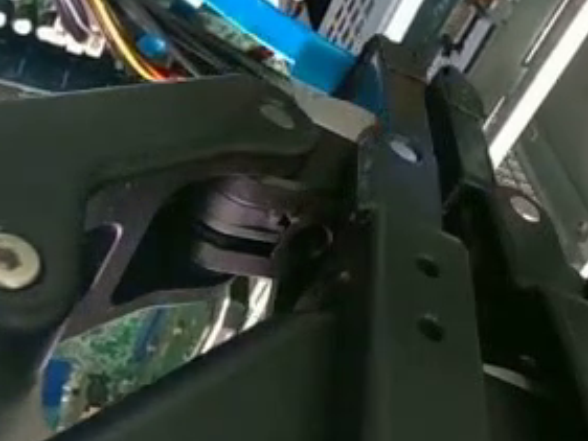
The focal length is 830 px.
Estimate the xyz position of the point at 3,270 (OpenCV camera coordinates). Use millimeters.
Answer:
(-25, 4, 74)

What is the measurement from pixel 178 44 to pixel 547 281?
0.639ft

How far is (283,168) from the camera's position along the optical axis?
11.6cm

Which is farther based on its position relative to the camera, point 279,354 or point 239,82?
point 239,82

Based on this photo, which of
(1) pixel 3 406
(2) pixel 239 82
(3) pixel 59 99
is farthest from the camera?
(2) pixel 239 82

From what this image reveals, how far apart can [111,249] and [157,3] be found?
0.199 m

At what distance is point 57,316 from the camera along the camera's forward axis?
74mm

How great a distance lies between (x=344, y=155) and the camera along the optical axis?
0.412 ft

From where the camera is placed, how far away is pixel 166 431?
72 mm

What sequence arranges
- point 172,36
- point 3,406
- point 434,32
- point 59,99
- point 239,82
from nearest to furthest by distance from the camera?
point 3,406, point 59,99, point 239,82, point 434,32, point 172,36

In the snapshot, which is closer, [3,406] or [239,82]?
[3,406]

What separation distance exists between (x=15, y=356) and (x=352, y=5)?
178 millimetres

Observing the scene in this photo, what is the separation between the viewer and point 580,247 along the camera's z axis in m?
0.252

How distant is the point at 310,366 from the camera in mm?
85

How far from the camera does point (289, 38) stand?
0.159 meters

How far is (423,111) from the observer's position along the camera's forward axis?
0.140 meters

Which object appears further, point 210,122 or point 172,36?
point 172,36

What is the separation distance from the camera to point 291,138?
4.63 inches

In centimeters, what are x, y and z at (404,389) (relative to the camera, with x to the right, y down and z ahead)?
(1.0, 1.5, 7.5)

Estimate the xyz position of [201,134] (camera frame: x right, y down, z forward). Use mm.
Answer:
(-11, -11, 104)

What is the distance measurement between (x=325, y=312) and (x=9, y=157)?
0.037 m

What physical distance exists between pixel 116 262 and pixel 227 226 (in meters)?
0.019
